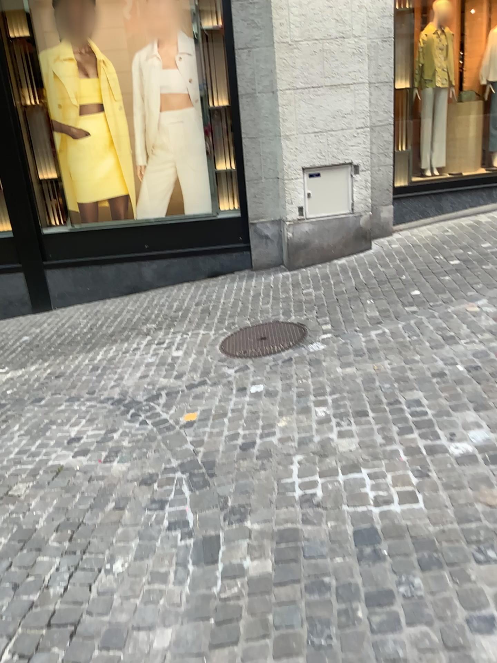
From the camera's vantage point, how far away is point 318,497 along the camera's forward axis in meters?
2.42

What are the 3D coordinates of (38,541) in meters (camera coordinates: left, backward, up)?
(0.92, -2.42, -0.96)

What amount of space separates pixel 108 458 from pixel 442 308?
2.81 metres

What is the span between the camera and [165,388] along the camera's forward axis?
4.05 m

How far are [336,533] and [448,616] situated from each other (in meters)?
0.54

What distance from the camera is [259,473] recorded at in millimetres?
2705

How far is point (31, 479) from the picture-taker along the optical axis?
9.80 feet

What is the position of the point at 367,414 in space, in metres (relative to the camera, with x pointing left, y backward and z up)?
(-0.67, -3.04, -0.50)

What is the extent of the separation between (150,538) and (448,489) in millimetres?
1278

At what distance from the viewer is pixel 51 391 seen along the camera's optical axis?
4387mm

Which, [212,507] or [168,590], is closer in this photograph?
[168,590]

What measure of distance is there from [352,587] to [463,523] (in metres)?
0.52

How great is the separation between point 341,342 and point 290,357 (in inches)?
16.3

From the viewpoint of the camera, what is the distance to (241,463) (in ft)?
9.30

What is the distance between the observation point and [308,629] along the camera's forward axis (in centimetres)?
177

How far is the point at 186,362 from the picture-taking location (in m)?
4.48

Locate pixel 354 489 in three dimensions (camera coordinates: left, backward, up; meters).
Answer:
(-0.47, -2.42, -0.73)

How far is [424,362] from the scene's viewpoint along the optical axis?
3.52 metres

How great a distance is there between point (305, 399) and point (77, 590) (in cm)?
174

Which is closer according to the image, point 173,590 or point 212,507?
point 173,590
